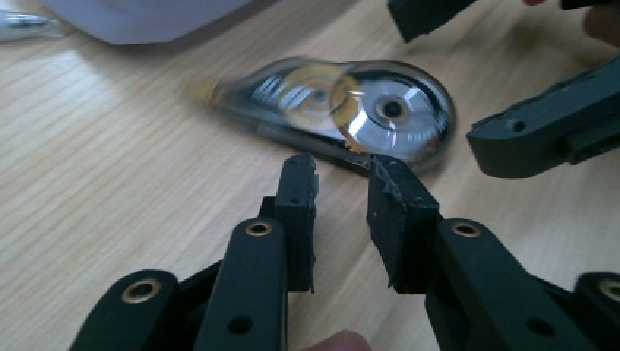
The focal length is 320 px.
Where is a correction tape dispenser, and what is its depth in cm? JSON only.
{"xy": [351, 110], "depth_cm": 11.6}
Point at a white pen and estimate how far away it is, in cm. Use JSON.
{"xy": [22, 25], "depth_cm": 13.2}
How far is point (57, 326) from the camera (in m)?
0.090
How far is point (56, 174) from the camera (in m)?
0.111
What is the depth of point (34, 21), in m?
0.133
